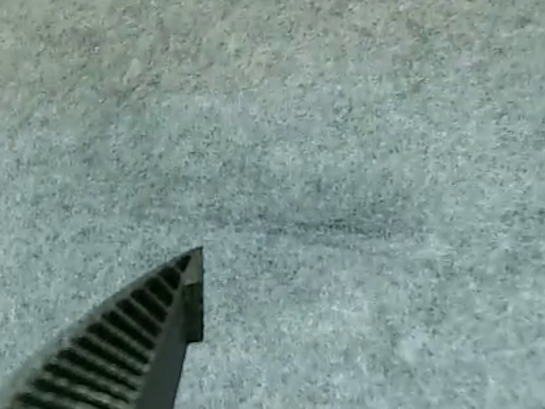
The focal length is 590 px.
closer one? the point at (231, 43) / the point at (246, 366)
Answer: the point at (246, 366)
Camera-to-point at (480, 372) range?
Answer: 19.2 centimetres
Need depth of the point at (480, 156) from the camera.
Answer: 21.0 centimetres
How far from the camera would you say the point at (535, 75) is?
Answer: 21.2 centimetres
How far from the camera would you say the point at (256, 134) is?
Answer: 23.8 centimetres
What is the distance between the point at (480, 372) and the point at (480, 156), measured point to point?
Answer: 7.1 centimetres
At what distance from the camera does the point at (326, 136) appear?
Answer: 22.9 centimetres
